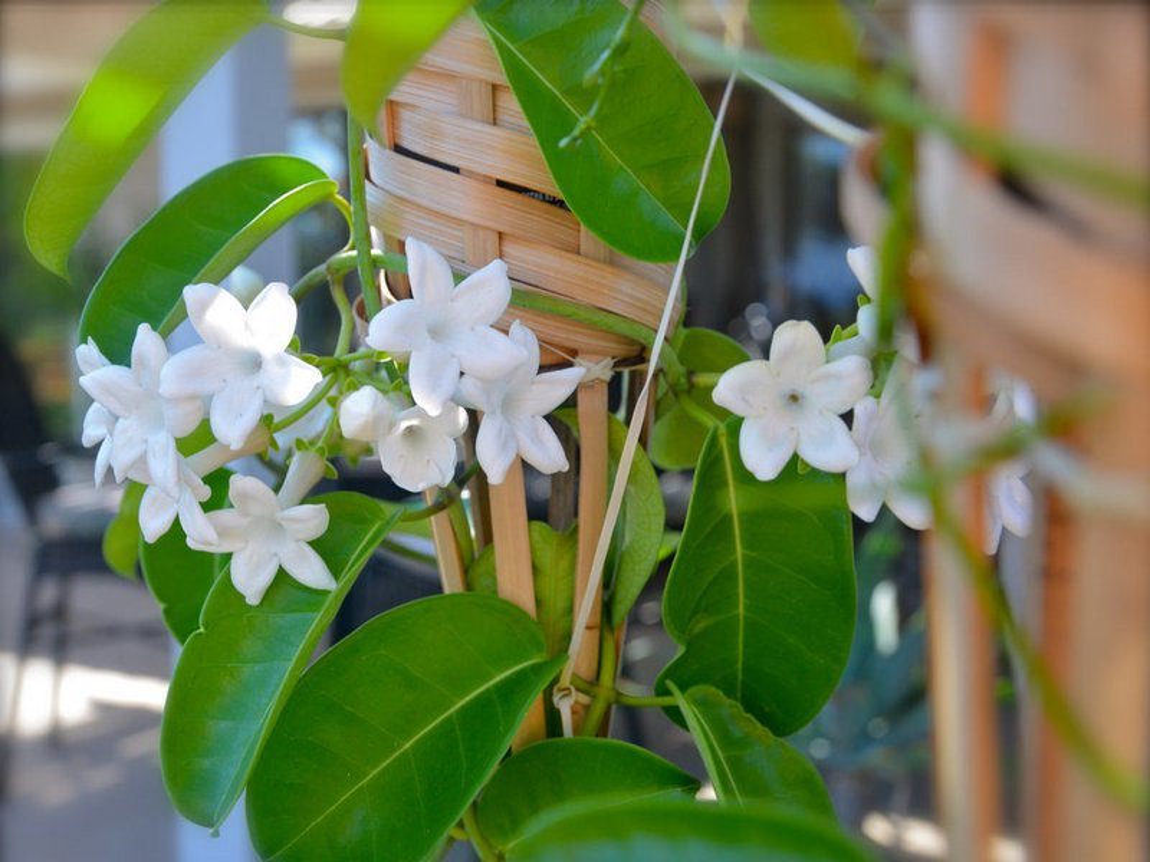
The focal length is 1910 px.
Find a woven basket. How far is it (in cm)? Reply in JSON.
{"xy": [496, 197], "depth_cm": 50.3}
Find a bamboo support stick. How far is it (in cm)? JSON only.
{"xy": [515, 572], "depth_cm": 52.8}
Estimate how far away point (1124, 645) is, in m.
0.324
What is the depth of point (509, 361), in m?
0.465
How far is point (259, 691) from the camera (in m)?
0.504
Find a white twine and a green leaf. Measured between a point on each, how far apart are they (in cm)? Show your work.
White twine: at (634, 434), depth: about 48.2 cm
Green leaf: at (252, 665), depth: about 50.7 cm
Gap in the image plane: about 11.8 cm
Depth gap = 50.7 - 48.2 = 2.5 cm
Total distance = sqrt(gap in the image plane^2 + depth gap^2) = sqrt(11.8^2 + 2.5^2) = 12.1 cm
